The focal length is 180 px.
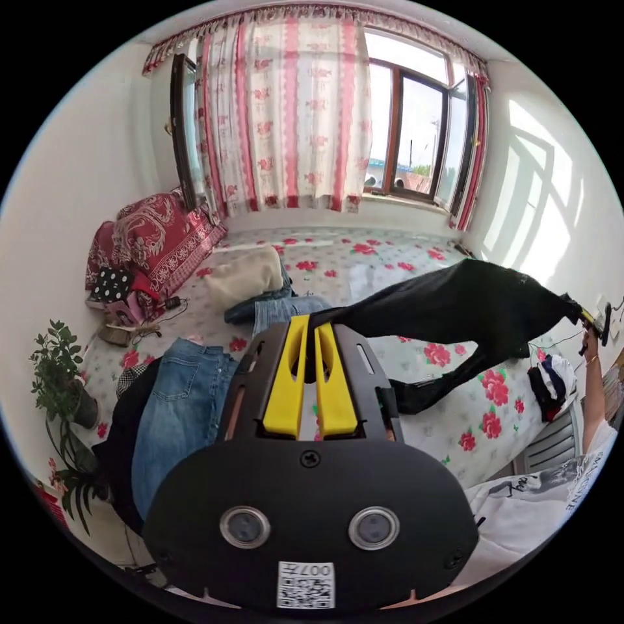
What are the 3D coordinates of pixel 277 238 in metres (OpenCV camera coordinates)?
(-0.335, -0.715, 1.547)

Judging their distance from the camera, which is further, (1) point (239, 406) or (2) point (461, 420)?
(2) point (461, 420)

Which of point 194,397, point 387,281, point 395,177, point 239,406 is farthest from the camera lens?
point 395,177

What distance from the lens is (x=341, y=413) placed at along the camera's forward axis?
0.065 metres

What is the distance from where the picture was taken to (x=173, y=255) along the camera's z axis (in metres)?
1.000

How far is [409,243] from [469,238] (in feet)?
2.941

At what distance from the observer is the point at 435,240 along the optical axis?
5.709ft

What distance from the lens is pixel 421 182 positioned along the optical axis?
59.89 inches

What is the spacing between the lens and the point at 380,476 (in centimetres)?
4.1

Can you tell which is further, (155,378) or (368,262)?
(368,262)

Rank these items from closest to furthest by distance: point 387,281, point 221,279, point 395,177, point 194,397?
point 194,397 → point 221,279 → point 387,281 → point 395,177

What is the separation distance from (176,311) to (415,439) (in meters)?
1.308

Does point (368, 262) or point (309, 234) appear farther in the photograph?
point (309, 234)

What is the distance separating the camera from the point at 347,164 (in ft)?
3.931

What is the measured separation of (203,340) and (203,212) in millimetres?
1247

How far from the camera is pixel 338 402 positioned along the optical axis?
68mm

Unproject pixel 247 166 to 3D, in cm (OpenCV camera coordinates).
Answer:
(-55.2, -125.7, 115.6)

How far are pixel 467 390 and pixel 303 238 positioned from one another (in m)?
1.593

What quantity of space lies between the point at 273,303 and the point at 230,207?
1294mm

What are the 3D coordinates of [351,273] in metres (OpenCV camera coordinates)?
(0.246, -0.285, 1.165)

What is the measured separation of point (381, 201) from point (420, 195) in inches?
25.24

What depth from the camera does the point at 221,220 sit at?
4.789 ft

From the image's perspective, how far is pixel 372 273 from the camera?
118.0 cm
